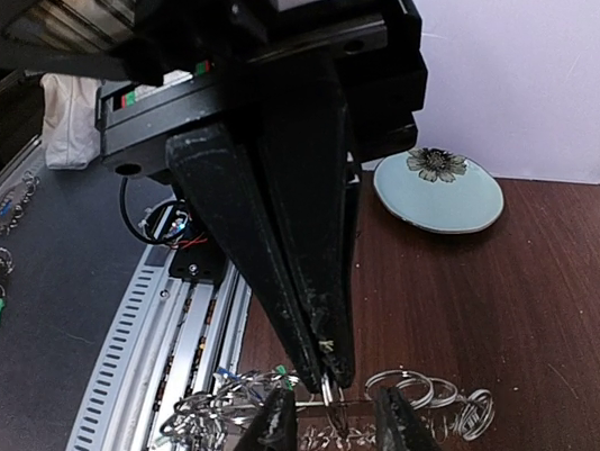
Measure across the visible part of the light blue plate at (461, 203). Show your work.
Actual span ≈ 19.7 cm
Edge pixels: (374, 174), (502, 209)
Span in the image = √((502 - 374)² + (209 - 174)²) = 133 px
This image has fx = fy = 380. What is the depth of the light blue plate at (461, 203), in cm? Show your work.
Depth = focal length × actual span / span in the image = 380 × 19.7 / 133 = 56.3 cm
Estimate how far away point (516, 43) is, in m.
0.527
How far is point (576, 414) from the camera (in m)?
0.297
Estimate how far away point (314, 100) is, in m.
0.088
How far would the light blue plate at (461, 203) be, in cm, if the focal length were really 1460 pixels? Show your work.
Depth = focal length × actual span / span in the image = 1460 × 19.7 / 133 = 216.3 cm
